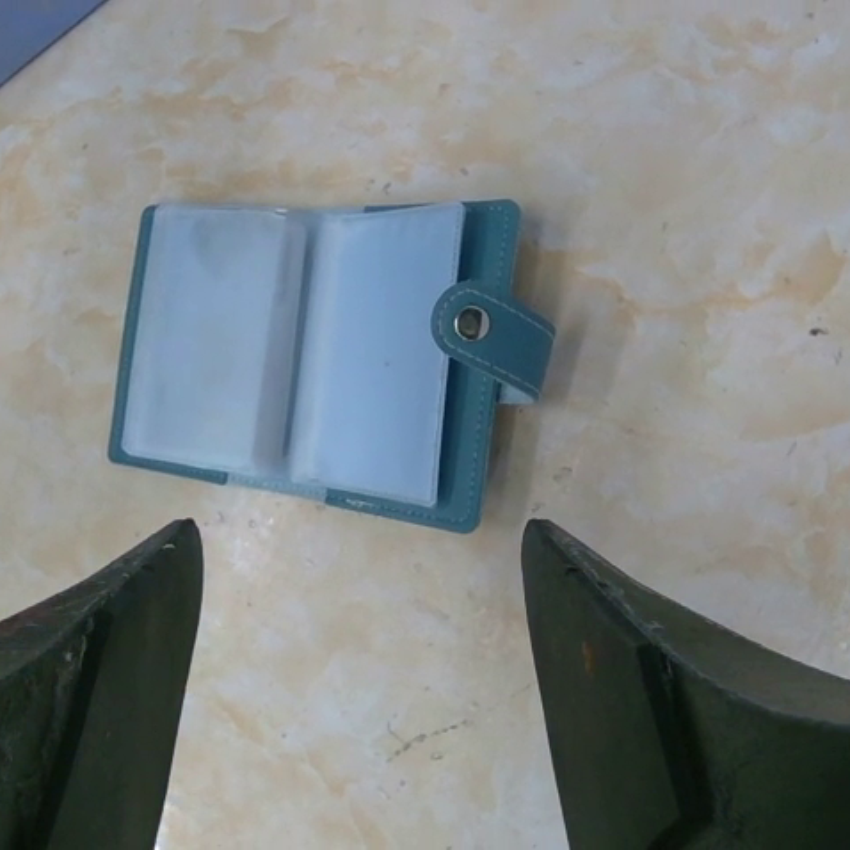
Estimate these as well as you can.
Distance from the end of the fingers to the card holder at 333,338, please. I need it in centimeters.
12.5 cm
